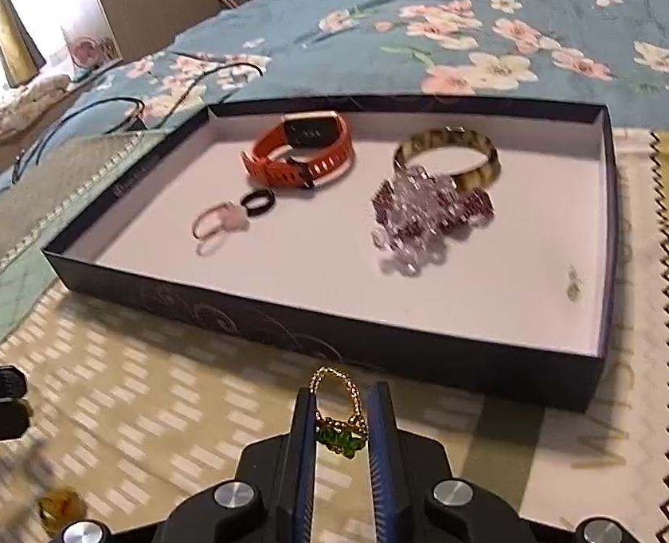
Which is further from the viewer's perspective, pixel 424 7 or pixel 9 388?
pixel 424 7

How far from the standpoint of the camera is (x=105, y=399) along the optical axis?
0.207m

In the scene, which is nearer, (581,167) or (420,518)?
(420,518)

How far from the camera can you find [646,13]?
29.58 inches

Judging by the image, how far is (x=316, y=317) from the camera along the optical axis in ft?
0.579

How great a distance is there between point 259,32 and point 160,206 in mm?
957

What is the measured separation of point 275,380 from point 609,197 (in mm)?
169

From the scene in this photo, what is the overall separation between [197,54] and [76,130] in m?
0.371

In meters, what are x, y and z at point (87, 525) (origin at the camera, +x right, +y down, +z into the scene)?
(-0.042, 0.043, 0.067)

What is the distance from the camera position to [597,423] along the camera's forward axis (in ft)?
0.482

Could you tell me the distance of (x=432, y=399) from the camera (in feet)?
0.568

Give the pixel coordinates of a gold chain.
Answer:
[335, 384]

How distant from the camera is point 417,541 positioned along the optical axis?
0.072m

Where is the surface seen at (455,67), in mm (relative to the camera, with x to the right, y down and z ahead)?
(145, -245, 538)

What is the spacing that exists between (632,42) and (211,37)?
99.3cm

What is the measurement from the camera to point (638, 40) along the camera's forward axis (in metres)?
0.657

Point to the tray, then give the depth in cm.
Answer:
(335, 335), 18.0 cm

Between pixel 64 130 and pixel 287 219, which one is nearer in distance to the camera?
pixel 287 219

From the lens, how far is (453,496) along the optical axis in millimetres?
77
